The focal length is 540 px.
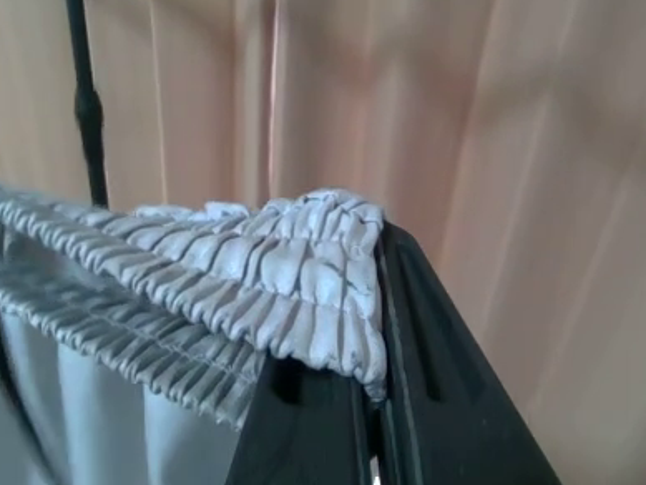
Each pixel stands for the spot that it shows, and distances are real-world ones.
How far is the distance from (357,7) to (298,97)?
0.130 m

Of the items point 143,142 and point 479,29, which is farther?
point 143,142

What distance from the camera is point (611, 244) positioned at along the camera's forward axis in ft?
2.129

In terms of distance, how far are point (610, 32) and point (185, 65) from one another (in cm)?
52.1

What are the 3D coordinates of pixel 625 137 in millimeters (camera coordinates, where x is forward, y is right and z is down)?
(593, 328, -114)

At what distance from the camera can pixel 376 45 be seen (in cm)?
66.5

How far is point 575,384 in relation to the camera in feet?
2.503

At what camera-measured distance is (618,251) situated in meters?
0.649

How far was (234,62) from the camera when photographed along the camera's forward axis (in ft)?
2.475

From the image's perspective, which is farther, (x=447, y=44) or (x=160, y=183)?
(x=160, y=183)

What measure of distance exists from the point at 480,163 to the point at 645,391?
0.389 meters

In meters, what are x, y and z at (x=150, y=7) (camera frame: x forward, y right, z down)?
(0.716, -0.227, -0.309)

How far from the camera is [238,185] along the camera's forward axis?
849 mm

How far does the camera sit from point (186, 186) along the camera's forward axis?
2.792ft

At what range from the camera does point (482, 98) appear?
649mm

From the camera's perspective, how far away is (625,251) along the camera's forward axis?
64.7cm

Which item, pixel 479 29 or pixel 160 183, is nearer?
pixel 479 29

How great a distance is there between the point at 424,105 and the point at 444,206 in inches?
5.49

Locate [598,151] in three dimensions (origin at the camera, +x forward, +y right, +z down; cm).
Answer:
(61.3, 30.9, -10.1)

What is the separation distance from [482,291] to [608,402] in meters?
0.239

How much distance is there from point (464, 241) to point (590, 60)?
267mm
